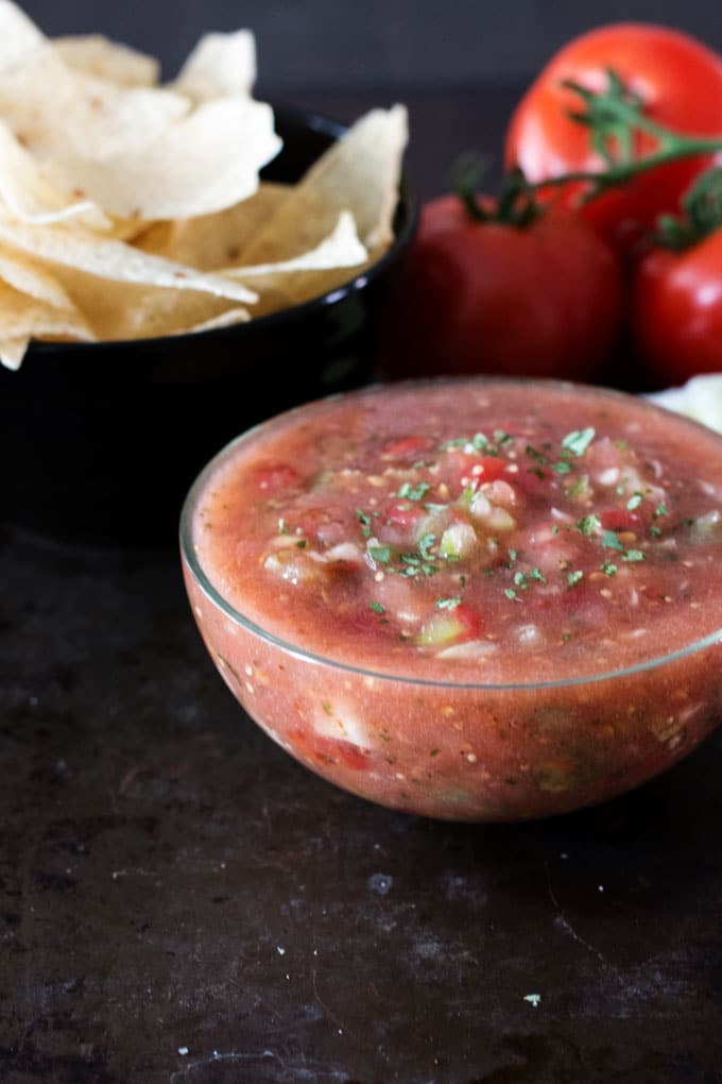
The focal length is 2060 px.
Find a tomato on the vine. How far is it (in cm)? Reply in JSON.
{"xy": [504, 297], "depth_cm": 59.8}
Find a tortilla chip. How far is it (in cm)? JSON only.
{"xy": [341, 190], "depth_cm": 57.1}
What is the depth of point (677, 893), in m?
0.448
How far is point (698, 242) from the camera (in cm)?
61.2
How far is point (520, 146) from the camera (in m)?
0.688
